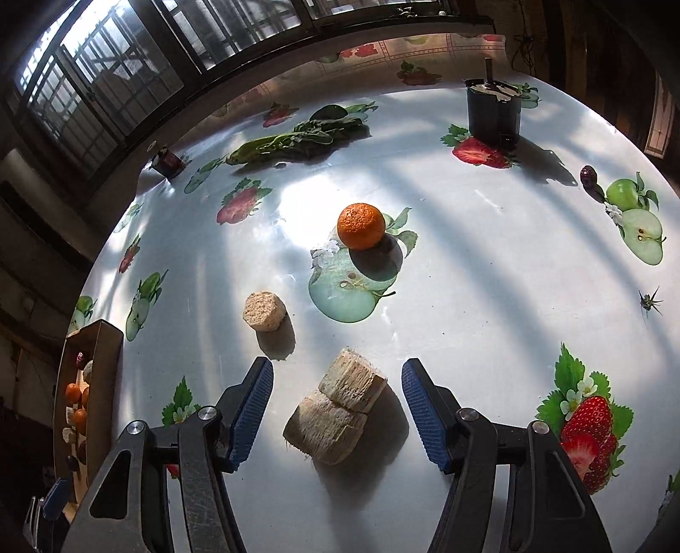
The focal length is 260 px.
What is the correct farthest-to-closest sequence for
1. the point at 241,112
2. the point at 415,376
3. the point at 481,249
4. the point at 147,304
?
the point at 241,112
the point at 147,304
the point at 481,249
the point at 415,376

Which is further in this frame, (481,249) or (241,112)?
(241,112)

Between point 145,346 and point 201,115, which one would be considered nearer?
point 145,346

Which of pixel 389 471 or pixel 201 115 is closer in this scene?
pixel 389 471

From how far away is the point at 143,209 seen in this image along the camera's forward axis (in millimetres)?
438

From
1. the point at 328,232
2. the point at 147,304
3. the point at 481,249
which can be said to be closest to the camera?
the point at 481,249

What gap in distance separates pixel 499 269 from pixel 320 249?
127mm

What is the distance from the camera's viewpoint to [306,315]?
17.0 cm

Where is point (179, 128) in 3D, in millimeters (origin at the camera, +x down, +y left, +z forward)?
(-817, 772, 925)

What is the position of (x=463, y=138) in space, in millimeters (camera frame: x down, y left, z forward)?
(-160, -131, 212)

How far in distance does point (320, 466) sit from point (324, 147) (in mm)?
305

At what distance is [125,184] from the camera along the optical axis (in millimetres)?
1127

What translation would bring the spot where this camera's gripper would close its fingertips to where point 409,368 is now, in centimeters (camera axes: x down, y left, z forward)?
(-0.4, -3.1, -2.1)

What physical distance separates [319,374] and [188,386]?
11.4 centimetres

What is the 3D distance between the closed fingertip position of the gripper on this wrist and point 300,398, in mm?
36

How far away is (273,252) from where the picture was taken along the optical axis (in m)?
0.209

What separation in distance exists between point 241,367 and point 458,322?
14.2cm

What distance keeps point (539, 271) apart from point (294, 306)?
0.166m

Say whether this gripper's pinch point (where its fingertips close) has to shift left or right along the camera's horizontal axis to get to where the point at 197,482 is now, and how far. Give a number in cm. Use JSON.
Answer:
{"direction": "left", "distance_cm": 3.6}

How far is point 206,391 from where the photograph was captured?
0.544 feet

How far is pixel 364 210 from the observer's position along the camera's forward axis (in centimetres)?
16.5

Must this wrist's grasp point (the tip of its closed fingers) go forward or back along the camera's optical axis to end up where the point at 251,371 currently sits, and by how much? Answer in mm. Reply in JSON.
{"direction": "back", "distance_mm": 26}

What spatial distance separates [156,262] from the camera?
0.937 feet

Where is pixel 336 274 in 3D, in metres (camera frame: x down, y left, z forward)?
(-0.013, 0.000, 0.178)

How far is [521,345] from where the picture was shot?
0.115m

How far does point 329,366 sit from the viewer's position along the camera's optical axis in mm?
148

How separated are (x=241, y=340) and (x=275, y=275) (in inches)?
2.16
